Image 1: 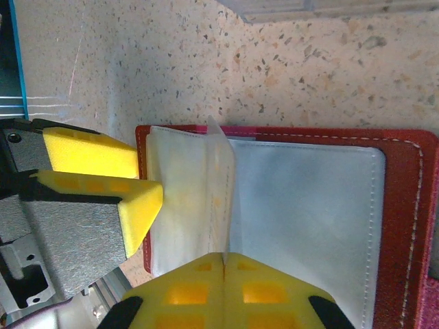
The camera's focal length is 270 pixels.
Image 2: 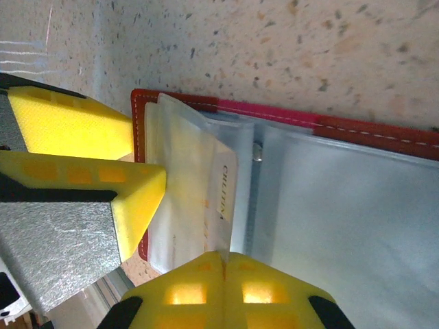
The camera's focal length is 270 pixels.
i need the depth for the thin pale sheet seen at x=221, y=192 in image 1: Approximately 114 mm.
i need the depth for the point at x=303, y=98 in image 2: It's roughly 82 mm from the lens.
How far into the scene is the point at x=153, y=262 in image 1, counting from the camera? 180 mm.
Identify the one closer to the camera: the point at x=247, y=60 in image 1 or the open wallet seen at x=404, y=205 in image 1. It looks like the open wallet seen at x=404, y=205 in image 1 is nearer.
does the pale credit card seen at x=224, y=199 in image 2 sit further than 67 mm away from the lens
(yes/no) Yes
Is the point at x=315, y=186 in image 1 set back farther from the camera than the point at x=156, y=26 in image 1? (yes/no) No
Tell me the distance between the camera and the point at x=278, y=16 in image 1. Somewhere near 97 mm.
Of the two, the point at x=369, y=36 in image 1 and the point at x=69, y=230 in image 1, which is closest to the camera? That would be the point at x=369, y=36 in image 1.
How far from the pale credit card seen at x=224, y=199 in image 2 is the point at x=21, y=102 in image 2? About 101 mm, straight-line.
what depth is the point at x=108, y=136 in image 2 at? Roughly 145 mm.
